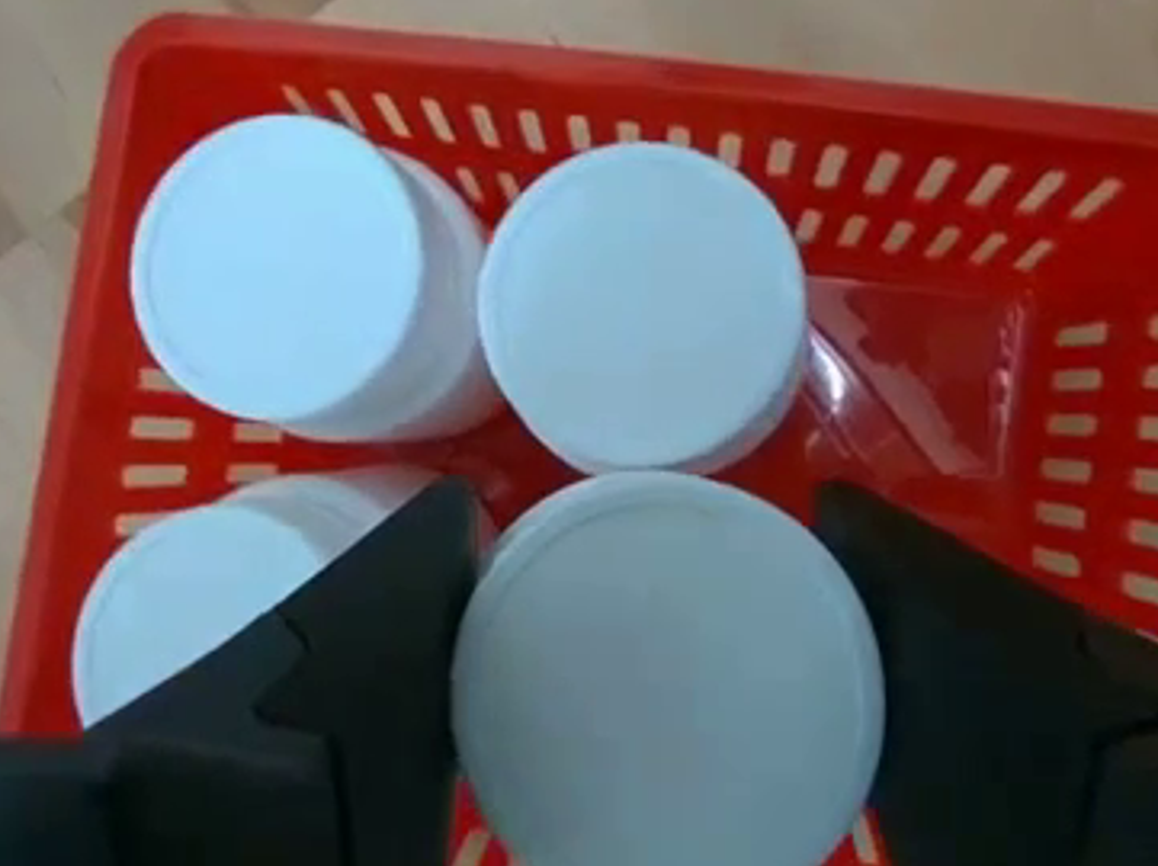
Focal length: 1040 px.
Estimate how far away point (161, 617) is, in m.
0.11
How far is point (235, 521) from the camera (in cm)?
11.1
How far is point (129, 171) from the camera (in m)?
0.12
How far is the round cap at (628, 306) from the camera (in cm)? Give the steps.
Real size ≈ 3.3 cm
Edge pixels: (482, 312), (803, 301)
Apparent size = √((803 − 482)² + (312 − 301)²) = 321 px
Distance = focal length × real size ÷ apparent size = 1040 × 3.3 ÷ 321 = 10.7 cm
